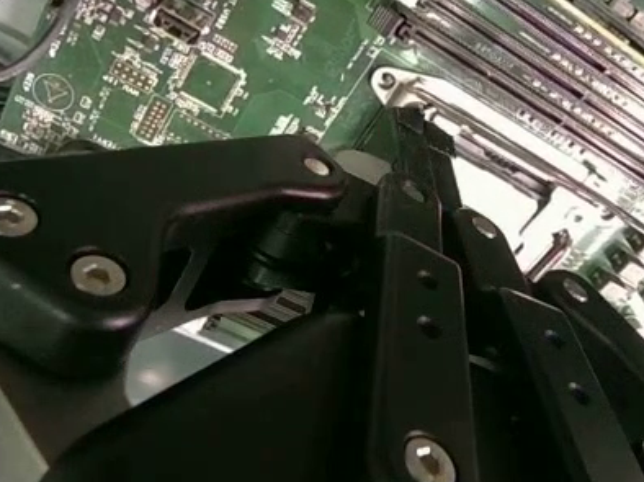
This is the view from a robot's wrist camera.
How far apart are point 608,314 and point 40,404 in real space, point to point?
roughly 3.6 inches

How far apart are point 87,51 and point 626,196 in real space, point to point?
roughly 7.2 inches

How far apart are point 69,263 and point 301,257 in real space, point to point?
roughly 1.8 inches

Say which is more distant from the camera: point 301,257 or point 626,196.
It would be point 626,196.

What depth would a depth sensor at the camera report for point 608,314?
Looks like 4.5 inches.

Depth of point 40,404 from the viewer?
Maybe 2.8 inches.

